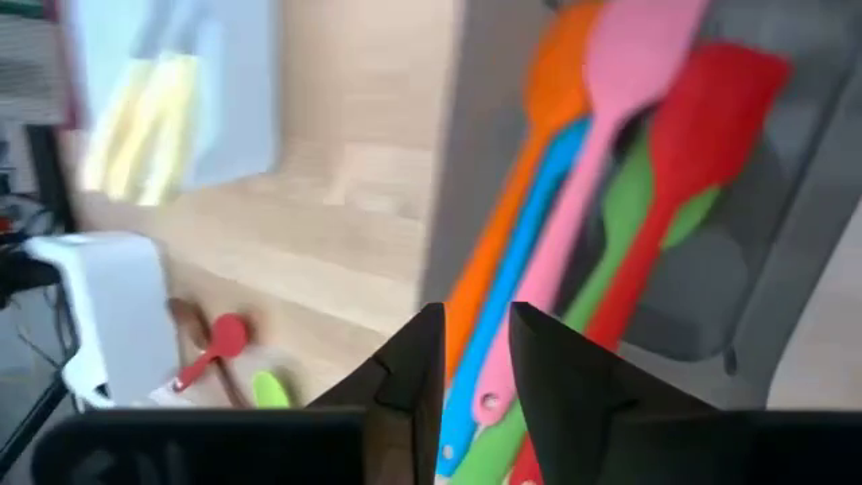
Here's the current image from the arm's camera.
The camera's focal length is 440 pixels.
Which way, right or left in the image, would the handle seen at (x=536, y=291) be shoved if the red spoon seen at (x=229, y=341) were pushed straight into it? Right
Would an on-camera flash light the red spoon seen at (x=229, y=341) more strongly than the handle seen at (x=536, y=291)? No
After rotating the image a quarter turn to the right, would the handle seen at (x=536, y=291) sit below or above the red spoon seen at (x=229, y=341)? Below
